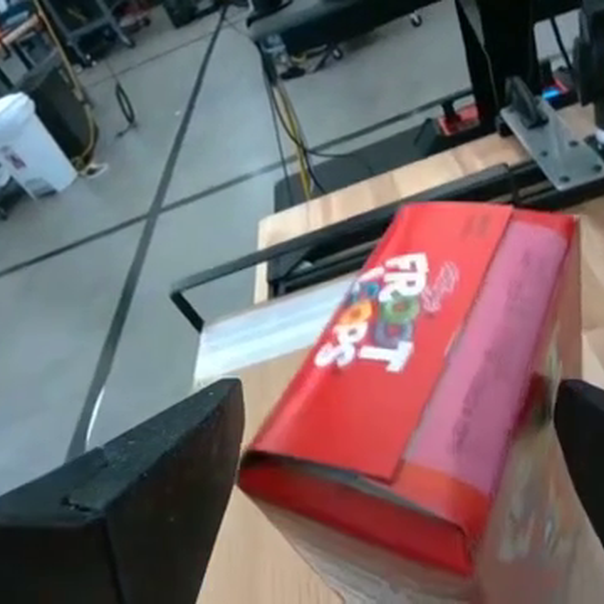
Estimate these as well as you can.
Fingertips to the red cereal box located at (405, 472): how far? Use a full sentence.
Distance from the claw tips to the red cereal box located at (405, 472) is estimated at 1 in.
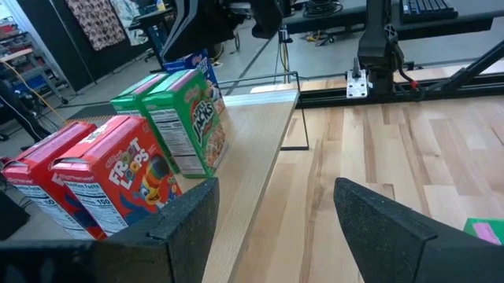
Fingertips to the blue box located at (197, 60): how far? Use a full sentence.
Distance from the claw tips to the blue box located at (197, 60) is estimated at 14 in.
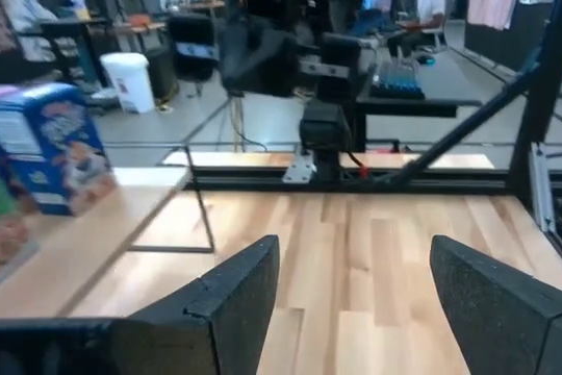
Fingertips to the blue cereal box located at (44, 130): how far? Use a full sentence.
Distance from the claw tips to the blue cereal box located at (44, 130) is estimated at 14 in.
